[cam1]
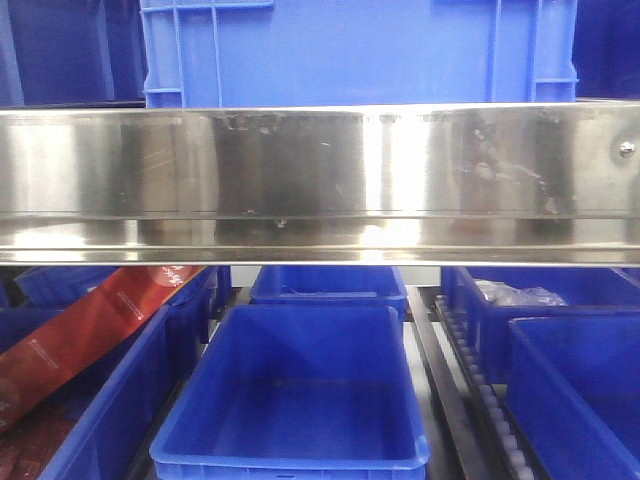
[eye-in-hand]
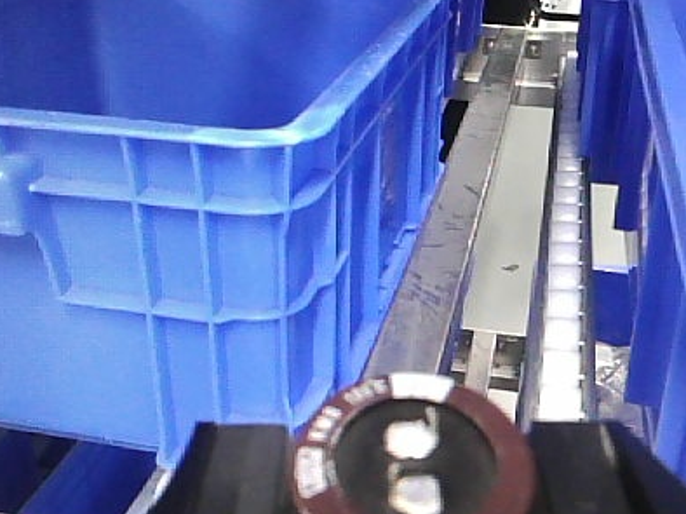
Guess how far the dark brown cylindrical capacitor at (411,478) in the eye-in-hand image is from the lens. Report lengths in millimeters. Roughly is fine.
98 mm
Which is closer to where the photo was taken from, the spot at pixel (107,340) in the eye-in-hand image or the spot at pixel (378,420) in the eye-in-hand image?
The spot at pixel (378,420) in the eye-in-hand image
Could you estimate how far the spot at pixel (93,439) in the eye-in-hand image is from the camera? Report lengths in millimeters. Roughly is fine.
397 mm
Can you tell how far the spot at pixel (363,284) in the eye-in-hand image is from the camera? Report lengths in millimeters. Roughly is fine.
451 mm
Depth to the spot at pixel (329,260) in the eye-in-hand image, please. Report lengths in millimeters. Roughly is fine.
369 mm
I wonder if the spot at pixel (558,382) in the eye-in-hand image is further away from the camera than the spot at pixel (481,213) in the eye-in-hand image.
Nope
